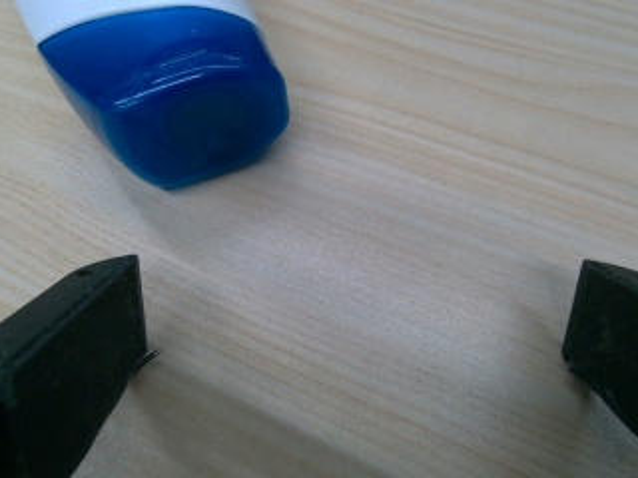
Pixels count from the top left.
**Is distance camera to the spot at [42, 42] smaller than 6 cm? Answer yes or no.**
No

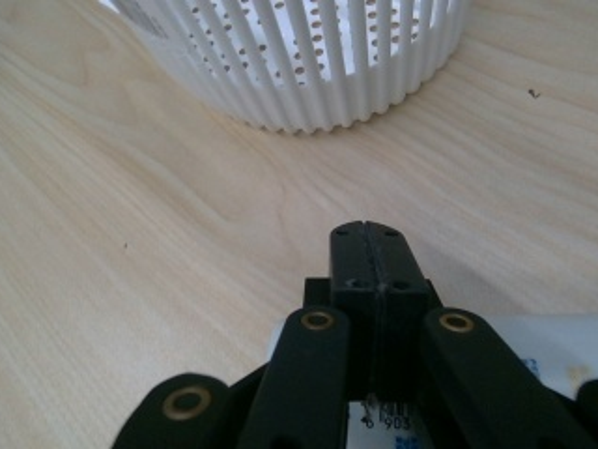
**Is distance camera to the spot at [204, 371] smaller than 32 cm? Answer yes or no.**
Yes

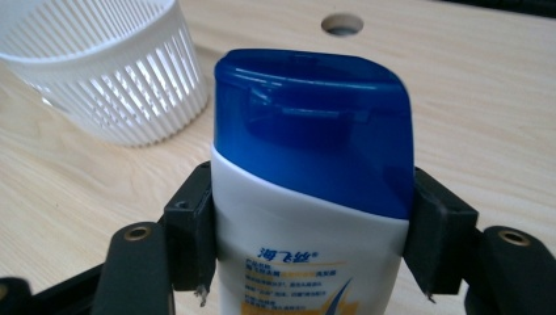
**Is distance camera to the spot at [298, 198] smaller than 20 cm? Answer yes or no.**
Yes

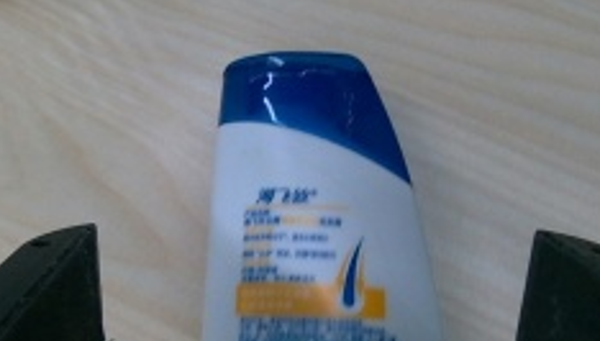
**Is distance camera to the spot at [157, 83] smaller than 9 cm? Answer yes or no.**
No

